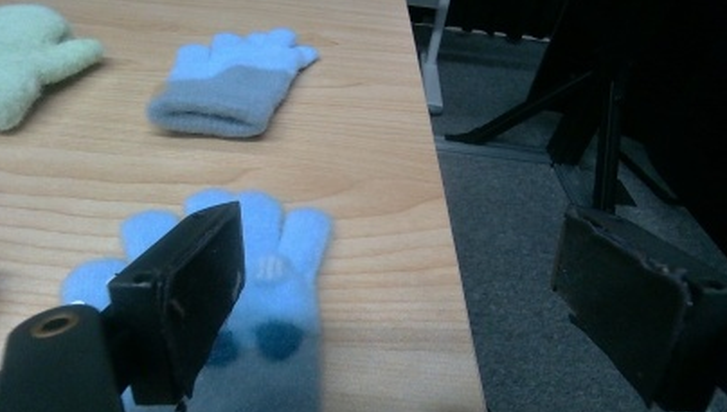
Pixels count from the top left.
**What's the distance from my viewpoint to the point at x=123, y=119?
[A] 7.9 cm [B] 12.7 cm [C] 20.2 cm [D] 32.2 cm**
[C]

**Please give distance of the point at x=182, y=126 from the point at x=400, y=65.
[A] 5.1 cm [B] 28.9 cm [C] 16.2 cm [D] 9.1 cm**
[C]

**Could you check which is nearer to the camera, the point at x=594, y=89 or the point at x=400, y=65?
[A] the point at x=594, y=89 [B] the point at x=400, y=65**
[B]

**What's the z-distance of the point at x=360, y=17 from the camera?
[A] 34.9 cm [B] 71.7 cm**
[A]

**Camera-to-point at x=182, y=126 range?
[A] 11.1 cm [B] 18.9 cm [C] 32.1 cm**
[B]

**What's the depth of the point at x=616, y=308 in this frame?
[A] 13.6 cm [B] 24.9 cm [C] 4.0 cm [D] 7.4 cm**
[D]

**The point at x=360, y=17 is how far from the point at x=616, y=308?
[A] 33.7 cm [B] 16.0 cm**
[A]

